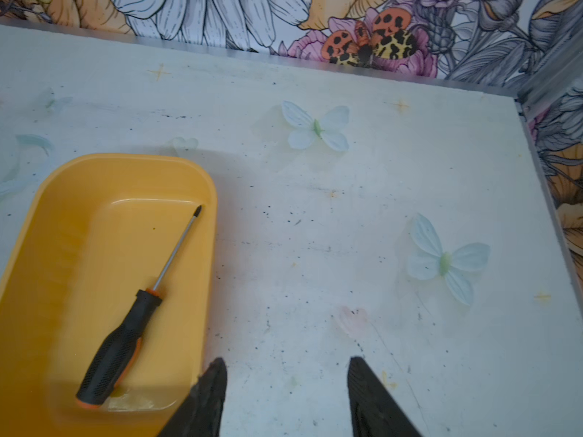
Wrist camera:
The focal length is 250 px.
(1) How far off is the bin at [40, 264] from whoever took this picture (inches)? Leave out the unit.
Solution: 8.6
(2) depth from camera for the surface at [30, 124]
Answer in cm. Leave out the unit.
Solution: 32.5
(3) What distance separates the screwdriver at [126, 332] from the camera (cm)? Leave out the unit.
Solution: 22.0
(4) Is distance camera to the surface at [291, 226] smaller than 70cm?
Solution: yes
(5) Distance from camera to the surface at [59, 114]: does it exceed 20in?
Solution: no
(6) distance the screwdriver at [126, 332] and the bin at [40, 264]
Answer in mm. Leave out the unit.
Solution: 95
